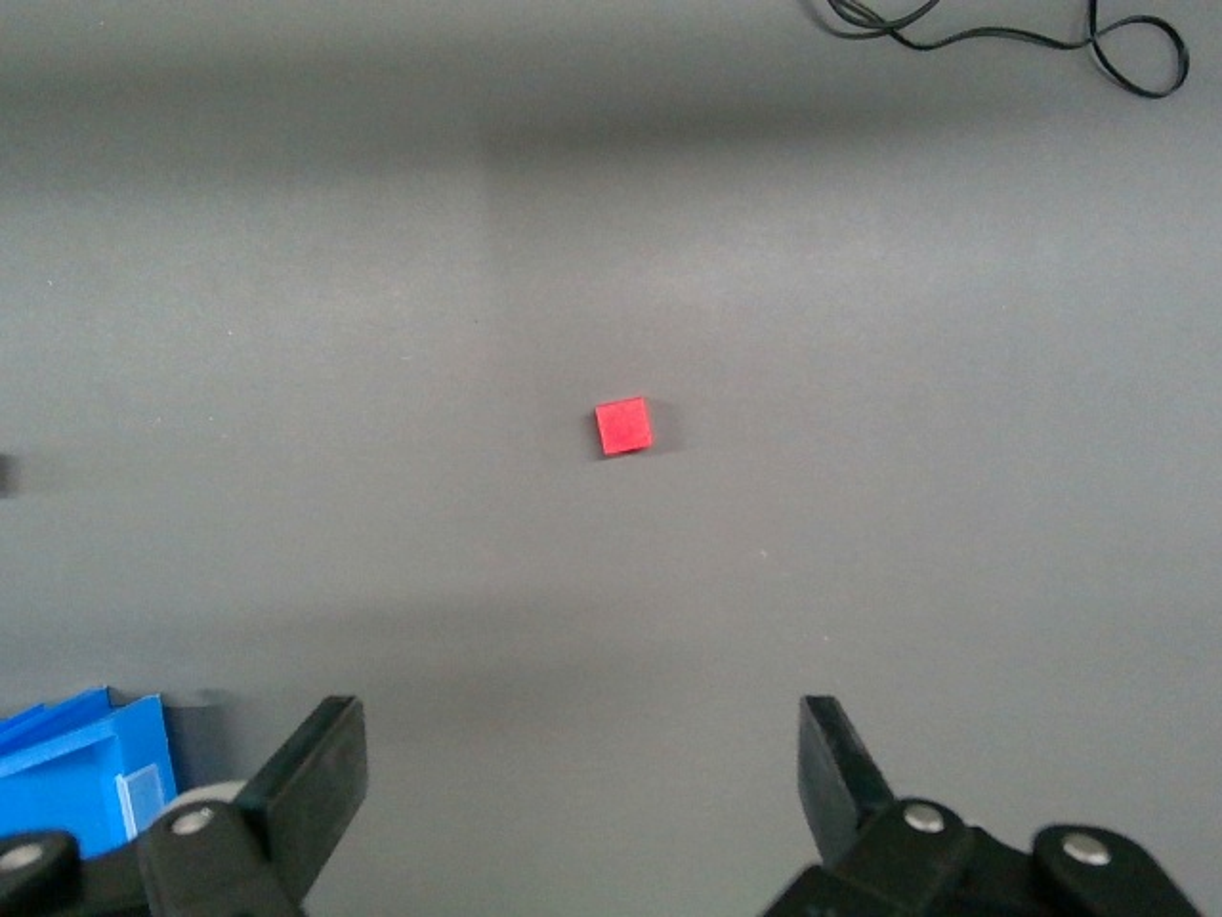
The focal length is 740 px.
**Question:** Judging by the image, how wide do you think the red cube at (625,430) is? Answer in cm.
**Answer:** about 3.6 centimetres

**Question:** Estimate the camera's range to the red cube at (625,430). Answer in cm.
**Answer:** about 56.7 centimetres

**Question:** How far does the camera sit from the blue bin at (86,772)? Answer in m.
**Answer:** about 0.587 metres

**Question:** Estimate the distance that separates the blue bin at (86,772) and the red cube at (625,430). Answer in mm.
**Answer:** about 511 millimetres

